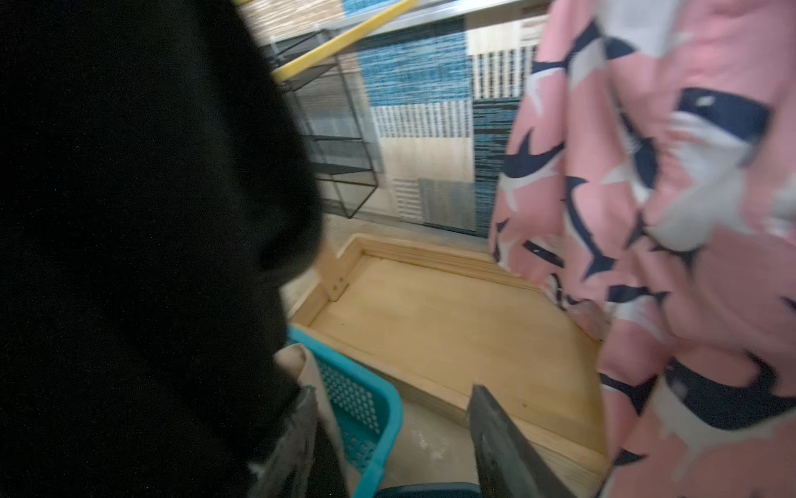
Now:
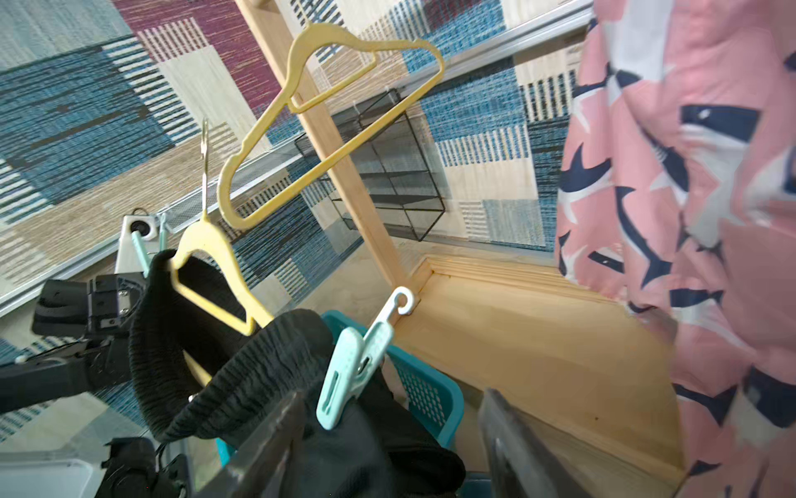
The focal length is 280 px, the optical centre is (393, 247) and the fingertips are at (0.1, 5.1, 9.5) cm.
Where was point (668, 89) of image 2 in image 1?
[672, 65]
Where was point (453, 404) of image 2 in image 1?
[391, 409]
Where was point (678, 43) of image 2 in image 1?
[703, 5]
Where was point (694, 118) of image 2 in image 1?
[691, 105]
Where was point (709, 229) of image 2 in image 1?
[688, 231]
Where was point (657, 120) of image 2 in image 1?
[646, 103]
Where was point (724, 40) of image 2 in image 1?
[749, 12]
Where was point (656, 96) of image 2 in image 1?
[651, 74]
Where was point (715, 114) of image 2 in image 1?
[718, 103]
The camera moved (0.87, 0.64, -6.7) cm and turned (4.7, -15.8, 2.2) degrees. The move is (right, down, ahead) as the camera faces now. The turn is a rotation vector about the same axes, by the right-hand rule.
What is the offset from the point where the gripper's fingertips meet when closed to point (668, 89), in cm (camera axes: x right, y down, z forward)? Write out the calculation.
In image 1: (672, 65)
Lens distortion: small
With the camera's turn undone = (672, 65) rotated by (-4.7, 15.8, -2.2) degrees = (849, 14)
Shift in x = 849 - 668 = 181 px
Pixels from centre = 849 - 393 = 456 px
Depth = (focal length × move right - pixels from centre × move ahead) / shift = (280 × 0.87 - 456 × (-6.7)) / 181 = (243.6 - (-3055.2)) / 181 = 3298.8 / 181 = 18.2 cm
Right of the camera ≈ 17.9 cm
Down from the camera ≈ -9.5 cm
Offset = (right, down, depth) - fingertips = (17.9, -9.5, 18.2) - (0.1, 5.1, 9.5) = (17.8, -14.6, 8.7) cm
Between the fingers? no
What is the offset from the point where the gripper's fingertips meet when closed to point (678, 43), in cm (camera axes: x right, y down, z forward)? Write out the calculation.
In image 1: (703, 5)
Lens distortion: small
With the camera's turn undone = (703, 5) rotated by (-4.7, 15.8, -2.2) degrees = (895, -73)
Shift in x = 895 - 678 = 217 px
Pixels from centre = 895 - 393 = 502 px
Depth = (focal length × move right - pixels from centre × move ahead) / shift = (280 × 0.87 - 502 × (-6.7)) / 217 = (243.6 - (-3363.4)) / 217 = 3607 / 217 = 16.6 cm
Right of the camera ≈ 17.0 cm
Down from the camera ≈ -11.3 cm
Offset = (right, down, depth) - fingertips = (17.0, -11.3, 16.6) - (0.1, 5.1, 9.5) = (16.9, -16.4, 7.1) cm
Between the fingers? no
